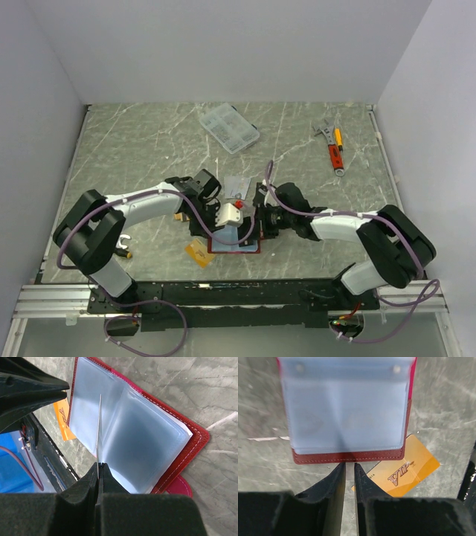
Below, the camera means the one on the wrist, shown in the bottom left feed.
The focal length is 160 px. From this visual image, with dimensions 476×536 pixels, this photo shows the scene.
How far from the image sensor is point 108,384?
0.15 m

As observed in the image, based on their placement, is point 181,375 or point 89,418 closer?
point 181,375

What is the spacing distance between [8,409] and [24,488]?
46.7 centimetres

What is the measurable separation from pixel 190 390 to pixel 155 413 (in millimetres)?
28

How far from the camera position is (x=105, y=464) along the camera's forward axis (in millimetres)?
136

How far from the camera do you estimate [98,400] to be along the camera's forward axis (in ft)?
0.54

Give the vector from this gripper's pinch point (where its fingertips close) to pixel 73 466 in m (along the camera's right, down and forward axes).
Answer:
(-0.061, 0.015, 0.123)

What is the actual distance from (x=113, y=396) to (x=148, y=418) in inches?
1.63

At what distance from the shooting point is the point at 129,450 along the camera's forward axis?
0.498 ft

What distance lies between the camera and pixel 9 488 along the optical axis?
480 millimetres

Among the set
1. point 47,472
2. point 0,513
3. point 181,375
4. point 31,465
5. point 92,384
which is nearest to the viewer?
point 0,513

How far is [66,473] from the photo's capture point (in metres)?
0.30

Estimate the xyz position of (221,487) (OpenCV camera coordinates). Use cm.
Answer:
(6.7, 2.7, 11.1)

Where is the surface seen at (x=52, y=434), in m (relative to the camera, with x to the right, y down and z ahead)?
(-0.130, -0.023, 0.305)

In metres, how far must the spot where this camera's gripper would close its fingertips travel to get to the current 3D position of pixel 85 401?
0.08

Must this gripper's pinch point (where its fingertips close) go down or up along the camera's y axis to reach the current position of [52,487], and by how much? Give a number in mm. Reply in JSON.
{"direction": "down", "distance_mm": 83}

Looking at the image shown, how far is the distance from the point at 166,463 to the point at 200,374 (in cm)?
6.5

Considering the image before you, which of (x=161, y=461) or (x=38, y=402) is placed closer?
(x=161, y=461)

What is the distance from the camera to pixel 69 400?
8.72 inches

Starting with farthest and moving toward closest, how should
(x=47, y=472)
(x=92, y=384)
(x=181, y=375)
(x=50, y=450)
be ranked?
(x=47, y=472)
(x=50, y=450)
(x=92, y=384)
(x=181, y=375)

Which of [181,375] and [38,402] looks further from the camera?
[38,402]

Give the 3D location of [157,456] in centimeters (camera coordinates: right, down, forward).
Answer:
(3.1, 0.8, 13.2)

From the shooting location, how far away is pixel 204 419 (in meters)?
0.11

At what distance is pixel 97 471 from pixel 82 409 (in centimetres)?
9.9

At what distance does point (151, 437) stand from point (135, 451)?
0.02 meters

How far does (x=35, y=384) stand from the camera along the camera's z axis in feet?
0.48

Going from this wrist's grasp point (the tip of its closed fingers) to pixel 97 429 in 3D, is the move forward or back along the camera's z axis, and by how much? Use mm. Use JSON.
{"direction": "forward", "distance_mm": 21}
